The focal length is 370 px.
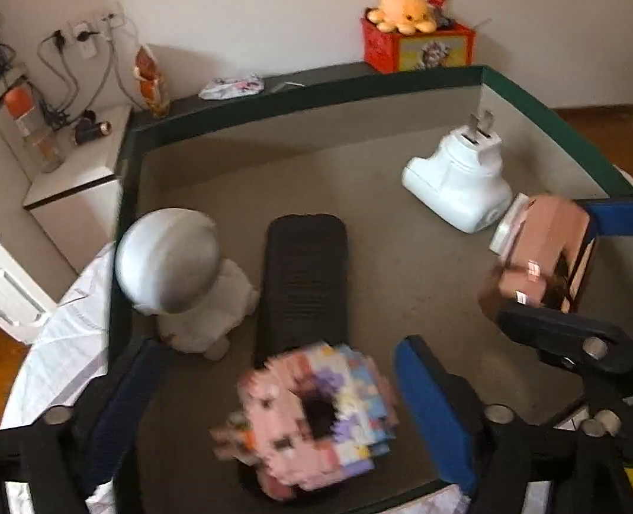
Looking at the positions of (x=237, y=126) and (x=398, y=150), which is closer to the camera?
(x=237, y=126)

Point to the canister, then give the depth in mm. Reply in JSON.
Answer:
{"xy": [543, 256], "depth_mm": 130}

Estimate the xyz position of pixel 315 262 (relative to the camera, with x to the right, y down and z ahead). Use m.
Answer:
(0.000, 0.003, 0.190)

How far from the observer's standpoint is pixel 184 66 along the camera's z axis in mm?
970

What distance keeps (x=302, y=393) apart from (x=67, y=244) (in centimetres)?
104.6

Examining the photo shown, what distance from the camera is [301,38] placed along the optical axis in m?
1.017

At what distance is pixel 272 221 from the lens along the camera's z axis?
20.9 cm

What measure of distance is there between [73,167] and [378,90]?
891 mm

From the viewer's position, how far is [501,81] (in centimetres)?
23.9

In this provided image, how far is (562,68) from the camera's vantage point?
4.471 ft

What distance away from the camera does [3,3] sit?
0.567 m

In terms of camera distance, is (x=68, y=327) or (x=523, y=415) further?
(x=68, y=327)

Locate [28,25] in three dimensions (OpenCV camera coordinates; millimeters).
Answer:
(-836, -693, 663)

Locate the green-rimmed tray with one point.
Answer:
[579, 131]

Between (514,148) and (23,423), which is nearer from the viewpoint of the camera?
(23,423)

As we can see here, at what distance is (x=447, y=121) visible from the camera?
0.277 metres

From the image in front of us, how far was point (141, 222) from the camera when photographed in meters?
0.136

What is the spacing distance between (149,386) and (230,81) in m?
1.127

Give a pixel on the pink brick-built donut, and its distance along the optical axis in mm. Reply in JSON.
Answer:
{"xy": [312, 421], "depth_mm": 119}

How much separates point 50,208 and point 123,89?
0.457 m
